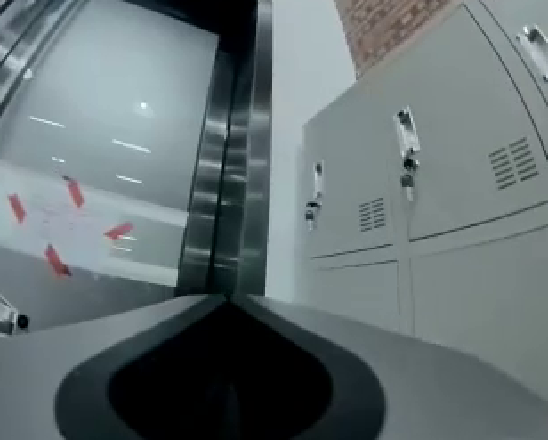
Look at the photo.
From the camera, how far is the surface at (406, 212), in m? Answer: 0.492 m
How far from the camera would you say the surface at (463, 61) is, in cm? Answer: 39.4 cm
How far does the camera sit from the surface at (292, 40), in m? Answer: 1.066 m
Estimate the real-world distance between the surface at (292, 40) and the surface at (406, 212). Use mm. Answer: 1002 mm
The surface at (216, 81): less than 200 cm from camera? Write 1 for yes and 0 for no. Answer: 1
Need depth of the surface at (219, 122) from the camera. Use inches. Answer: 38.1 in
